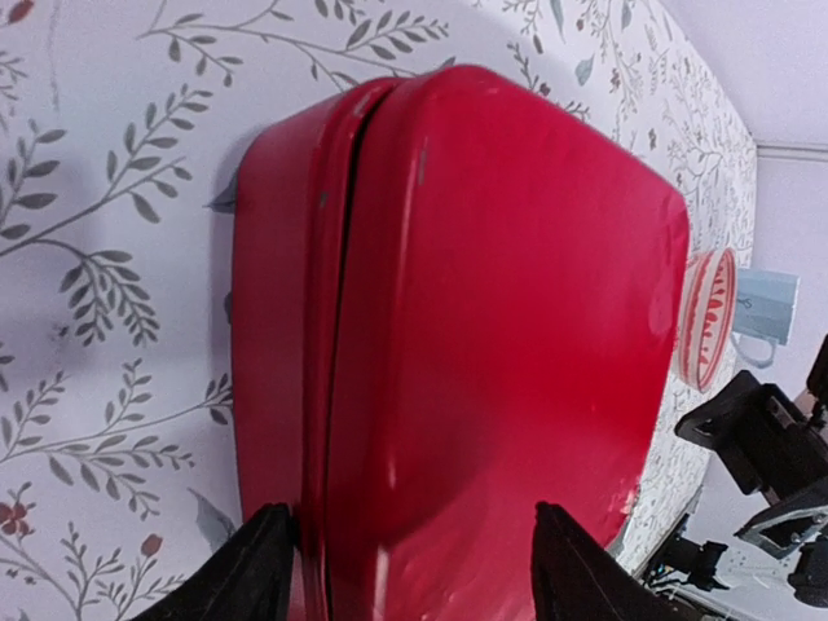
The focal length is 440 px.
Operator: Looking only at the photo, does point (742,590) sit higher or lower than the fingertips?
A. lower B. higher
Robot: A.
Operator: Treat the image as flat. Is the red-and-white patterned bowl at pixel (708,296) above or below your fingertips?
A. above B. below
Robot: A.
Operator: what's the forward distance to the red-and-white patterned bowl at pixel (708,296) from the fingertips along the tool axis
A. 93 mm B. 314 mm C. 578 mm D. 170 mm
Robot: D.
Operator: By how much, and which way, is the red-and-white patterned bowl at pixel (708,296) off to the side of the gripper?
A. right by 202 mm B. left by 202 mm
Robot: A.
